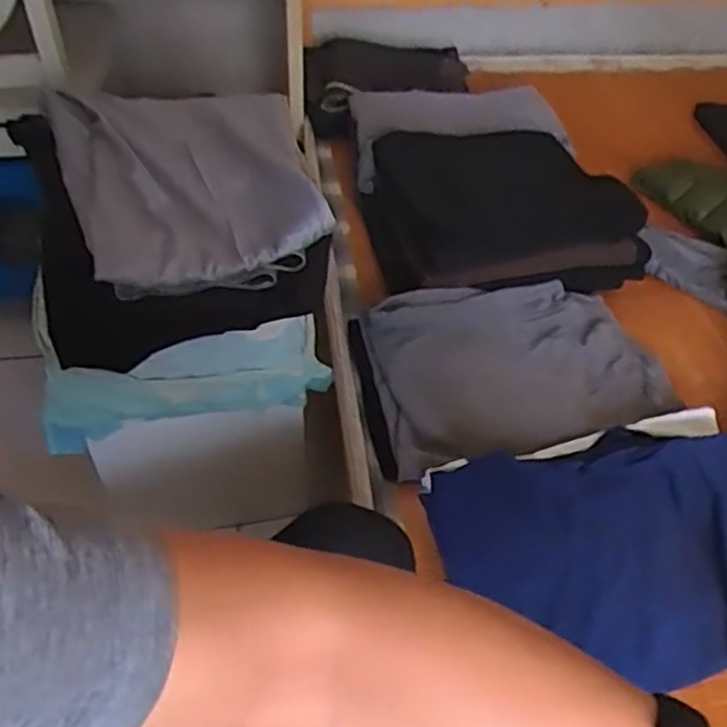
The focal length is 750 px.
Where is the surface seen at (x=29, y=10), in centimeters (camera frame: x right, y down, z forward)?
(-45.8, -48.3, 102.7)

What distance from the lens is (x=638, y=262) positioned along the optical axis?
1.049m

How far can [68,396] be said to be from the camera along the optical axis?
0.874 metres

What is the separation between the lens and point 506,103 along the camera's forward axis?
1379 mm

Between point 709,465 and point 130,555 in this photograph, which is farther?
point 709,465

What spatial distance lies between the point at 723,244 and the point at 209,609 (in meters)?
1.120

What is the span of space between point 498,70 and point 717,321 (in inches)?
30.05

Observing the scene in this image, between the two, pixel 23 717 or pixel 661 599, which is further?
pixel 661 599

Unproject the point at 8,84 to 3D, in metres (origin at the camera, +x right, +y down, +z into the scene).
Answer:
(-0.537, -0.423, 1.134)

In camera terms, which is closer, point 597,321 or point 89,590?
point 89,590

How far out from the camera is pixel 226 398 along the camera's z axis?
0.933m

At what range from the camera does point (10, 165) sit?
3.978 ft

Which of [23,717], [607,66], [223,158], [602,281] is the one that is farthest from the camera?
[607,66]

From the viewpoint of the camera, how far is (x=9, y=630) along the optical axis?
0.242 meters

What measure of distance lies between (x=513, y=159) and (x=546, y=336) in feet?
1.012

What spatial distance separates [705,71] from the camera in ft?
5.463

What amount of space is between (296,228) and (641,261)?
1.795ft

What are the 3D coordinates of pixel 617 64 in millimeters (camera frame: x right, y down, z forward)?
(545, -641, 1605)

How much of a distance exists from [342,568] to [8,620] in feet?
0.446

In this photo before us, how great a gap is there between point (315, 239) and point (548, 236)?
0.558 metres

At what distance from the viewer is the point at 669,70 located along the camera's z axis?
5.402 ft

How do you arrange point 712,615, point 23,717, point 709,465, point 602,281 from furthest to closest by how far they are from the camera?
point 602,281 > point 709,465 > point 712,615 > point 23,717

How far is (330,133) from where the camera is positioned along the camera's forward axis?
4.598 feet
